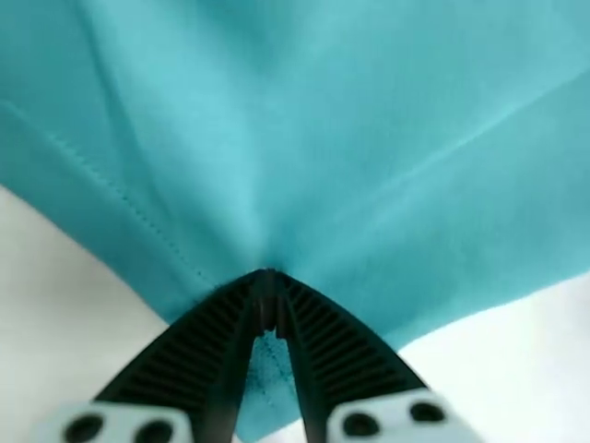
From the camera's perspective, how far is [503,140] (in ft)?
0.42

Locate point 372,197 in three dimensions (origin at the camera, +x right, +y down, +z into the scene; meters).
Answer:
(0.028, -0.006, 0.132)

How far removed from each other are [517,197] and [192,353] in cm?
10.9

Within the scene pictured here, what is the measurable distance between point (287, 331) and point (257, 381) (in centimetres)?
3.4

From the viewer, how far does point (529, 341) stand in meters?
0.14

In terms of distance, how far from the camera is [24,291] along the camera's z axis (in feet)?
0.41

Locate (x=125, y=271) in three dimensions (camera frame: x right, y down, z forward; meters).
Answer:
(-0.048, 0.017, 0.126)

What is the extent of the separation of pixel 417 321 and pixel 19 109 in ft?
0.44

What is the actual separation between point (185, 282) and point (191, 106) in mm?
53

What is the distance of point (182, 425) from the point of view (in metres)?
0.07

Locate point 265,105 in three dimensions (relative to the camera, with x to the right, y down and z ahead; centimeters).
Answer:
(-0.5, -3.1, 11.9)

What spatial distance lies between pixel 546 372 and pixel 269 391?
96 mm

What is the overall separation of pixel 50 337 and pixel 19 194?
4.7 centimetres

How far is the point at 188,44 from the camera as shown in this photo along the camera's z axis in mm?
109

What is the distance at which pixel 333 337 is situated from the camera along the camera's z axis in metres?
0.10

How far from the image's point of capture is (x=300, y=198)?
0.425 ft

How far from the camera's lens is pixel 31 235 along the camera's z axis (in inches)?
4.74

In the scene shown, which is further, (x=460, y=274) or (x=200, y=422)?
(x=460, y=274)

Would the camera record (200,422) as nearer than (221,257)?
Yes

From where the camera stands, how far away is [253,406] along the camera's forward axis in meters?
0.14

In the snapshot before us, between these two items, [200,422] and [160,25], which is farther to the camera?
[160,25]
